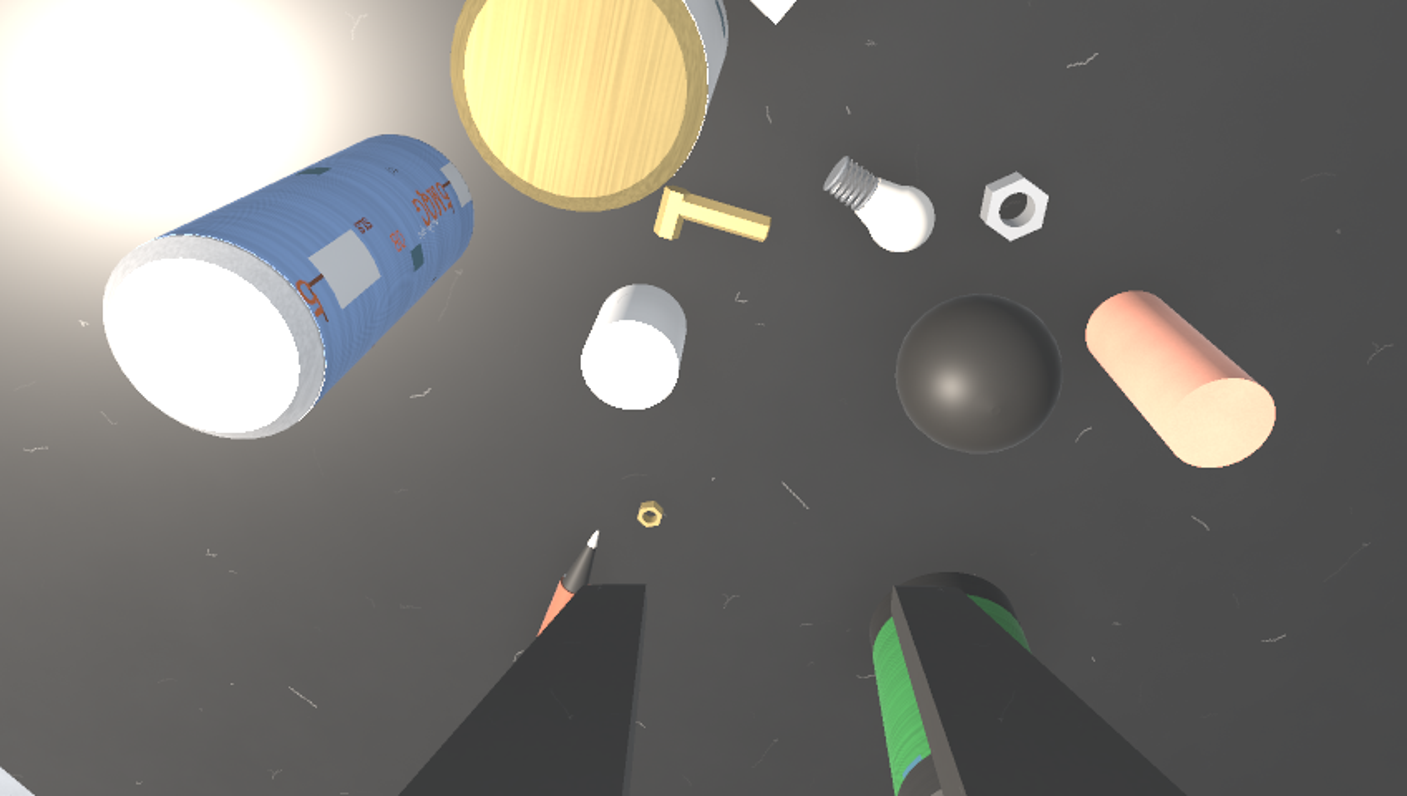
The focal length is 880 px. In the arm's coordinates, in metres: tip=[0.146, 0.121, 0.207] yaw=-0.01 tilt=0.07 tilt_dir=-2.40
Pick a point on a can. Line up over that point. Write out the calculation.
Can: pixel (586, 92)
Where the gripper would land: (762, 178)
Gap right in the picture ≈ -0.038 m
Gap up in the picture ≈ 0.047 m
Picture right, in the arm's axes = (cos(yaw), sin(yaw)) = (cos(-0.01), sin(-0.01)) = (1.000, -0.010)
Picture up, in the arm's axes = (-sin(yaw), cos(yaw)) = (0.010, 1.000)
Move = gap right · picture right + gap up · picture up = -0.038 · (1.000, -0.010) + 0.047 · (0.010, 1.000) = (-0.038, 0.047) m
New position = tip + move = (0.146, 0.121) + (-0.038, 0.047) = (0.108, 0.168) m
Distance to move = √((-0.038)² + 0.047²) = 0.060 m
Lined up to begin with (within 0.02 m)? 0.060 ≥ 0.02, so no
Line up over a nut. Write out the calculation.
Nut: pixel (1022, 221)
Where the gripper would land: (762, 178)
Gap right in the picture ≈ 0.091 m
Gap up in the picture ≈ -0.012 m
Picture right, in the arm's axes = (cos(yaw), sin(yaw)) = (cos(-0.01), sin(-0.01)) = (1.000, -0.010)
Picture up, in the arm's axes = (-sin(yaw), cos(yaw)) = (0.010, 1.000)
Move = gap right · picture right + gap up · picture up = 0.091 · (1.000, -0.010) + (-0.012) · (0.010, 1.000) = (0.091, -0.013) m
New position = tip + move = (0.146, 0.121) + (0.091, -0.013) = (0.237, 0.108) m
Distance to move = √(0.091² + (-0.013)²) = 0.092 m
Lined up to begin with (within 0.02 m)? 0.092 ≥ 0.02, so no
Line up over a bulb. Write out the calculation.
Bulb: pixel (883, 206)
Where the gripper would land: (762, 178)
Gap right in the picture ≈ 0.040 m
Gap up in the picture ≈ -0.005 m
Picture right, in the arm's axes = (cos(yaw), sin(yaw)) = (cos(-0.01), sin(-0.01)) = (1.000, -0.010)
Picture up, in the arm's axes = (-sin(yaw), cos(yaw)) = (0.010, 1.000)
Move = gap right · picture right + gap up · picture up = 0.040 · (1.000, -0.010) + (-0.005) · (0.010, 1.000) = (0.040, -0.005) m
New position = tip + move = (0.146, 0.121) + (0.040, -0.005) = (0.186, 0.116) m
Distance to move = √(0.040² + (-0.005)²) = 0.040 m
Lined up to begin with (within 0.02 m)? 0.040 ≥ 0.02, so no
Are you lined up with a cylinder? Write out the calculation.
Cylinder: pixel (634, 347)
Where the gripper would land: (762, 178)
Gap right in the picture ≈ -0.043 m
Gap up in the picture ≈ -0.051 m
Picture right, in the arm's axes = (cos(yaw), sin(yaw)) = (cos(-0.01), sin(-0.01)) = (1.000, -0.010)
Picture up, in the arm's axes = (-sin(yaw), cos(yaw)) = (0.010, 1.000)
Move = gap right · picture right + gap up · picture up = -0.043 · (1.000, -0.010) + (-0.051) · (0.010, 1.000) = (-0.044, -0.051) m
New position = tip + move = (0.146, 0.121) + (-0.044, -0.051) = (0.102, 0.070) m
Distance to move = √((-0.044)² + (-0.051)²) = 0.067 m
Lined up (within 0.02 m)? 0.067 ≥ 0.02, so no
